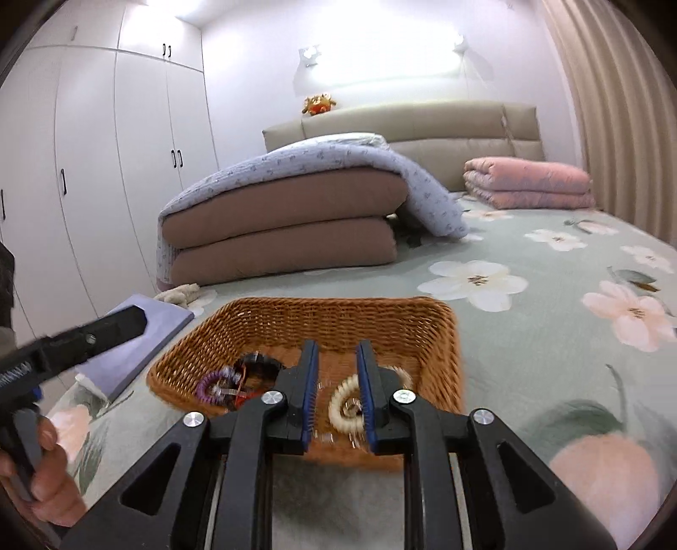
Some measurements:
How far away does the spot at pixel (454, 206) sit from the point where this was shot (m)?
0.553 m
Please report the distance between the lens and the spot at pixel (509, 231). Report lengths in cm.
63.6 cm
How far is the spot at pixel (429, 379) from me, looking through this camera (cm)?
20.3 cm
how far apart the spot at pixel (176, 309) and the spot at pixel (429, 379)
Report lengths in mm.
475 mm
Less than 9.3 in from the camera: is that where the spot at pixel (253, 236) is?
no
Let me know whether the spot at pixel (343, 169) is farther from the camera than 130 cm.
no
